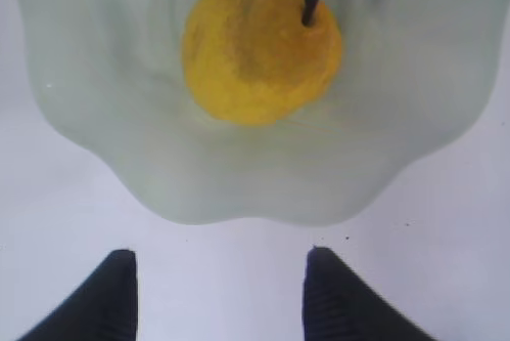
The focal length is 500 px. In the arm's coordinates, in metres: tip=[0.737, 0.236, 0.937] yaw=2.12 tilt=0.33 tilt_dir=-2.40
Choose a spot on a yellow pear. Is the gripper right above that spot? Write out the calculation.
Yellow pear: at (262, 55)
Spot straight below the gripper: (232, 211)
Gap right in the image ≈ 0.012 m
Gap up in the image ≈ 0.065 m
Image right, in the arm's axes = (cos(yaw), sin(yaw)) = (cos(2.12), sin(2.12)) = (-0.522, 0.853)
Image up, in the arm's axes = (-sin(yaw), cos(yaw)) = (-0.853, -0.522)
Move = gap right · image right + gap up · image up = 0.012 · (-0.522, 0.853) + 0.065 · (-0.853, -0.522) = (-0.062, -0.024) m
Goal = tip + move = (0.737, 0.236) + (-0.062, -0.024) = (0.675, 0.212) m
Distance to move = √((-0.062)² + (-0.024)²) = 0.066 m
Lined up (within 0.02 m)? 0.066 ≥ 0.02, so no
